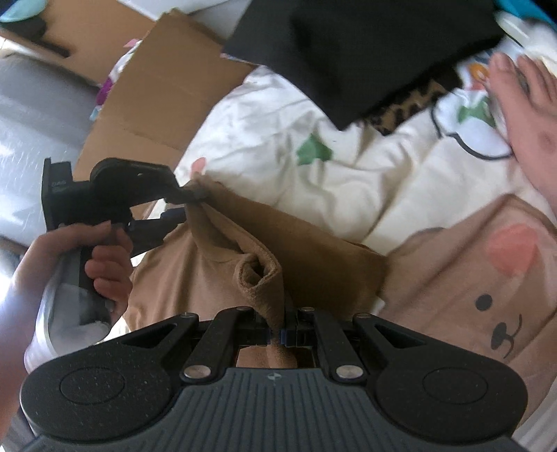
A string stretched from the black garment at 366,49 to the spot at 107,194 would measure 23 cm.
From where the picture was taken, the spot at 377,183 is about 18 cm away.
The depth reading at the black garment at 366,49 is 16 cm.
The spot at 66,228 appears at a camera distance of 13 cm.
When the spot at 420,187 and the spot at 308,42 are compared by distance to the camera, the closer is the spot at 420,187.
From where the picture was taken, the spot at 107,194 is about 16 cm away.
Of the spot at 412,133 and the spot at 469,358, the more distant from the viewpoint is the spot at 412,133.
